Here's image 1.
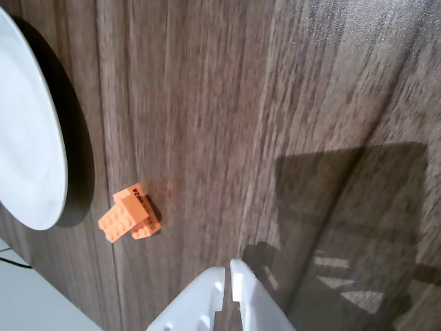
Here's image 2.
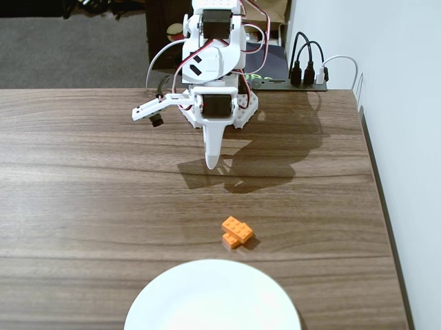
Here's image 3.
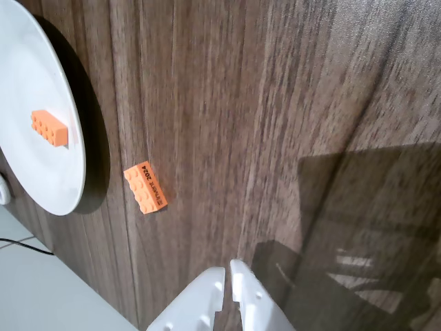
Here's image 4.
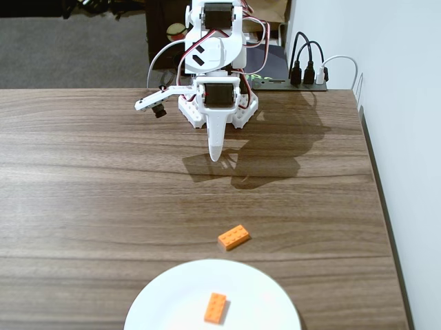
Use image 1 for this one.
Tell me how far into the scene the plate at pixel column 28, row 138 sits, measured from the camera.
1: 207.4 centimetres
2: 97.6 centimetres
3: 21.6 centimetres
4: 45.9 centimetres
3
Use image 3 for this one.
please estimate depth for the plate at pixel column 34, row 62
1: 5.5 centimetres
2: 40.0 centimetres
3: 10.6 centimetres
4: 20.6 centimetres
4
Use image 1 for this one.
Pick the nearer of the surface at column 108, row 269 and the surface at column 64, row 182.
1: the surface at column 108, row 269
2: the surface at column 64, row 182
2
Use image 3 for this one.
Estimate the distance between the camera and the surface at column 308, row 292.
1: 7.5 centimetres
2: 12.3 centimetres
2
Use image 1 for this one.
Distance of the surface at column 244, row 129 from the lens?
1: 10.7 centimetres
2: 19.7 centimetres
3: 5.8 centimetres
1
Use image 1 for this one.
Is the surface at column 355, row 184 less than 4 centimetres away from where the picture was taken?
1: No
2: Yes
1
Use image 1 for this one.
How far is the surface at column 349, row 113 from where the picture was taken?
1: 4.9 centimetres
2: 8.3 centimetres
2
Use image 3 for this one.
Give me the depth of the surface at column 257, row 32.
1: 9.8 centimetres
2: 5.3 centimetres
1
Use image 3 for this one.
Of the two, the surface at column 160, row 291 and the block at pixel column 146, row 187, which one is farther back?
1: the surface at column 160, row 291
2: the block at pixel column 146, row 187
1
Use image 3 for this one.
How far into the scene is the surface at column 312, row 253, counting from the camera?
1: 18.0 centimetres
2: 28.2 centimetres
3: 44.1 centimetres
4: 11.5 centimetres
4
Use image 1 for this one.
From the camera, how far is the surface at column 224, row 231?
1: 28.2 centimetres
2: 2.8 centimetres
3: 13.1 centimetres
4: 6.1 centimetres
3
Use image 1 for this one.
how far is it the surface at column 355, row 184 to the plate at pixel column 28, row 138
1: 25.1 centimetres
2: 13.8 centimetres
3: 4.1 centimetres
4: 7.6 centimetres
1
